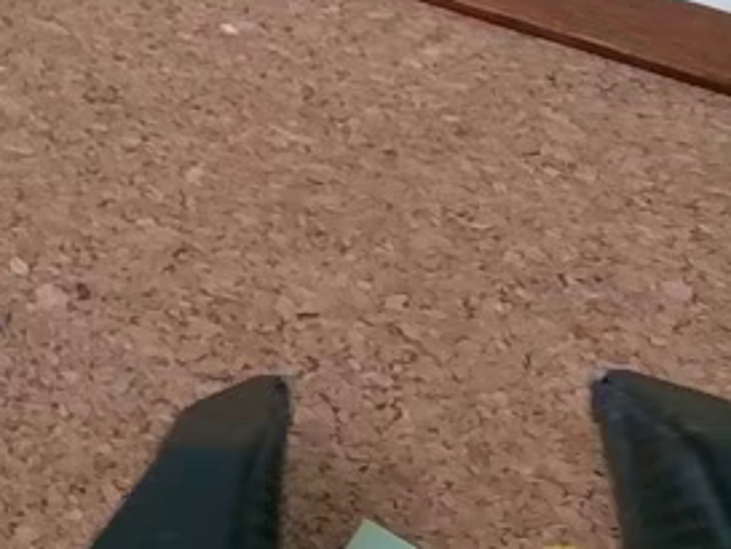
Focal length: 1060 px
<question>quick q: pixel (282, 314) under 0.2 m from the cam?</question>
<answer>yes</answer>
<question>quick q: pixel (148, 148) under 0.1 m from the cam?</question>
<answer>no</answer>
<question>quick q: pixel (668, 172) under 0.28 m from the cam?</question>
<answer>yes</answer>
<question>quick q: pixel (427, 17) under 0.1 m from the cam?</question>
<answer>no</answer>
